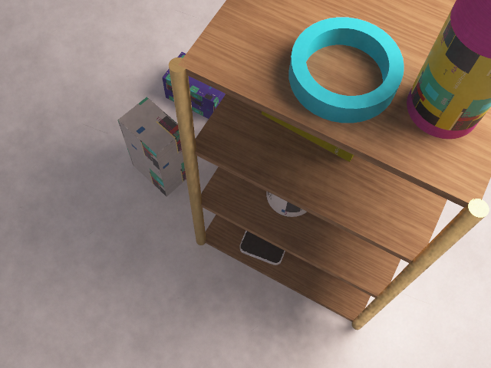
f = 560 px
lens-to-box near (154, 145) distance: 87.6 centimetres.
which nearer the spot at (229, 251) or the spot at (426, 39): The spot at (426, 39).
camera range gap the spot at (244, 47) over the spot at (489, 29): 15.7 centimetres.
range to the spot at (219, 291): 94.4 centimetres.
line length the box near (154, 145) to the spot at (426, 39): 46.4 centimetres.
direct distance the spot at (489, 29)–the spot at (219, 291): 66.5 centimetres.
